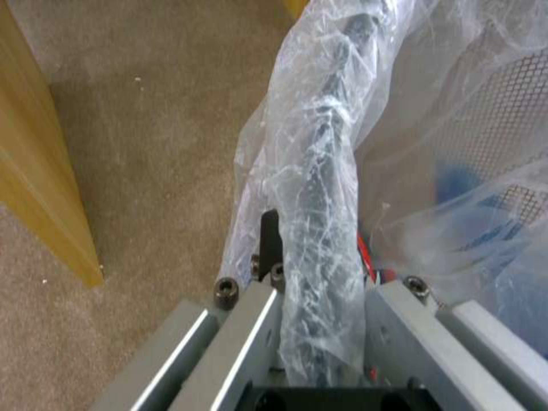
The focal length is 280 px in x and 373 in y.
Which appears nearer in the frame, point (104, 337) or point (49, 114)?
point (104, 337)

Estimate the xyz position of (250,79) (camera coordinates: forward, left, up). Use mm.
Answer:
(708, 56, 242)

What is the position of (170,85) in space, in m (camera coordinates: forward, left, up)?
(0.657, 0.240, 0.214)

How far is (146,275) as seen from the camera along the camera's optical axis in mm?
487

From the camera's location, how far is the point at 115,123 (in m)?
0.594

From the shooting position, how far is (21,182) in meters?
0.276

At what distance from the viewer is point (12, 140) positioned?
28.4 cm

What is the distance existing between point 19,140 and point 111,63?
0.417m

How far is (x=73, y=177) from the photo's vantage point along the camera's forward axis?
0.519 meters

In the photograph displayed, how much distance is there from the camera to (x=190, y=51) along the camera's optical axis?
0.712m

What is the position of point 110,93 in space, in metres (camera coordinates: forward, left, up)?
(0.621, 0.363, 0.191)

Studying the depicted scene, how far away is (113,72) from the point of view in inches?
25.40

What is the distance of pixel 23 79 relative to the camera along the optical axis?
1.343ft

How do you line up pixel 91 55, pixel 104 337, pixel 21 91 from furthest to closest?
pixel 91 55 → pixel 104 337 → pixel 21 91

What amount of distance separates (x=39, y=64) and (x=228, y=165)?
45.6 centimetres

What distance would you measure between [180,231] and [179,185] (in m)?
0.078

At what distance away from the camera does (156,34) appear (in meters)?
0.714

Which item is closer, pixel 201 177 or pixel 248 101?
pixel 201 177

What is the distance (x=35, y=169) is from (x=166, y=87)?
1.239ft

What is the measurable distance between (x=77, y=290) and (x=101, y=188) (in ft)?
0.491

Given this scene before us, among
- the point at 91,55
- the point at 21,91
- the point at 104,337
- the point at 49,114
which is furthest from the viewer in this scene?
the point at 91,55

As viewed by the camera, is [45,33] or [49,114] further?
[45,33]

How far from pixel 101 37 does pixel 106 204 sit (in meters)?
0.360
